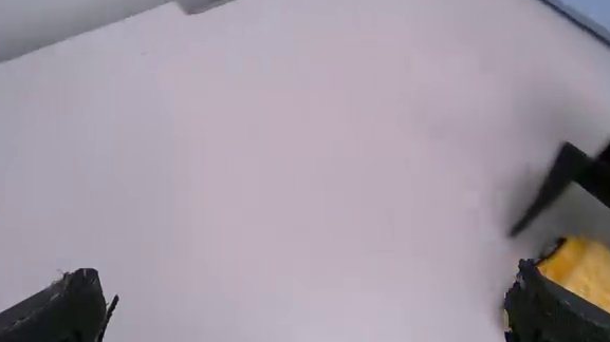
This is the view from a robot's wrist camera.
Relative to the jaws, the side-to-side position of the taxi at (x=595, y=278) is 19 centimetres right.
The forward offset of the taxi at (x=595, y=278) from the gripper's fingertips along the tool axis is 13 centimetres.
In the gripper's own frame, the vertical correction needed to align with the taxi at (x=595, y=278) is 12 centimetres down.
